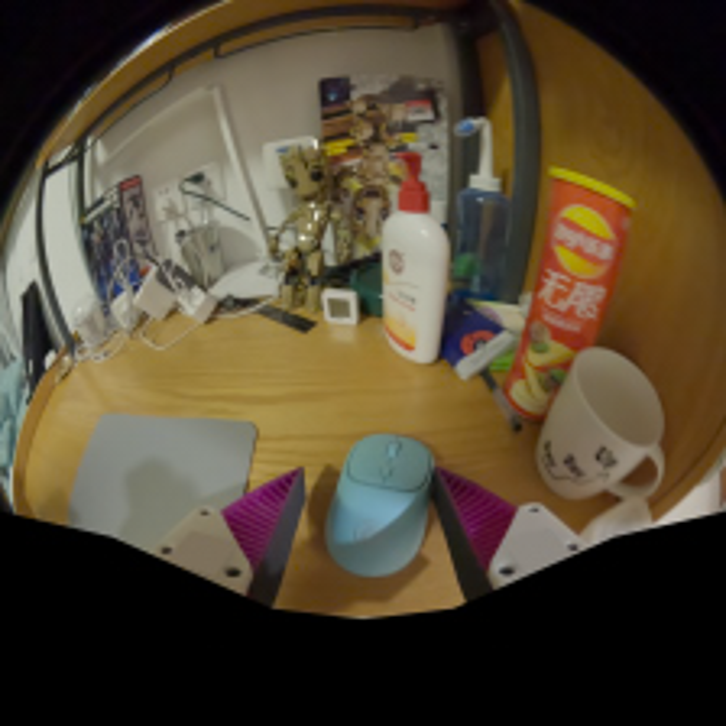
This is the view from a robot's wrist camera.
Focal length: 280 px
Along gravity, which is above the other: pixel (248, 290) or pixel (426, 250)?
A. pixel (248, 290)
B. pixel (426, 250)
B.
